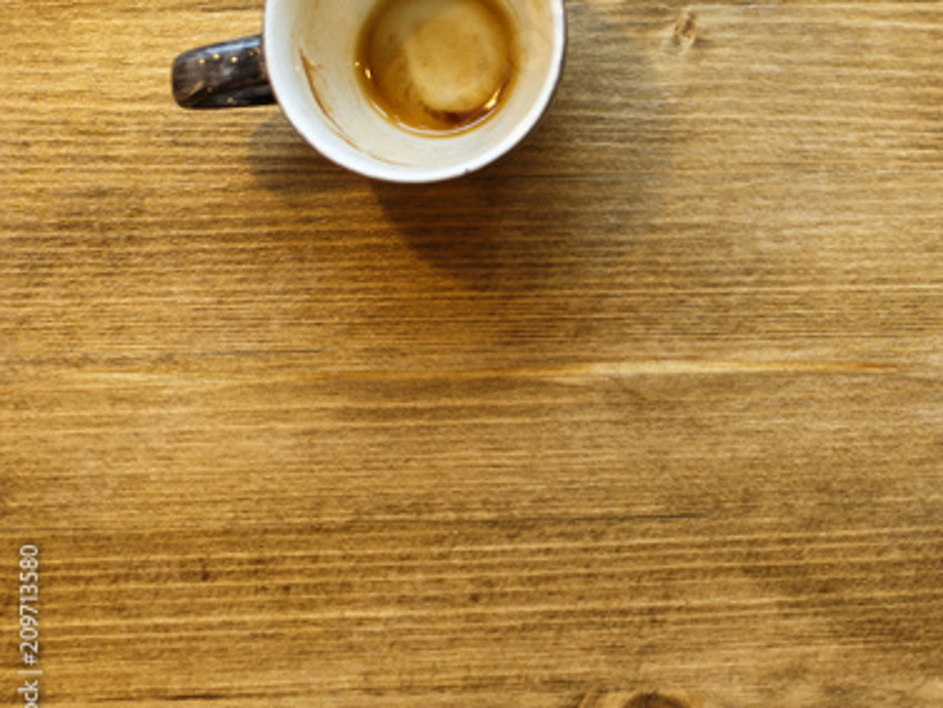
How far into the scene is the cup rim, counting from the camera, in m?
0.332 m
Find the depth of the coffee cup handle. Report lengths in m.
0.327 m
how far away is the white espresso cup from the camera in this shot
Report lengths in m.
0.351 m
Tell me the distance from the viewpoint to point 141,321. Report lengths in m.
0.361 m
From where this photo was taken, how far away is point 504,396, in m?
0.361 m
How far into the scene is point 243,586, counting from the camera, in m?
0.361 m
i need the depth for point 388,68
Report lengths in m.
0.360 m
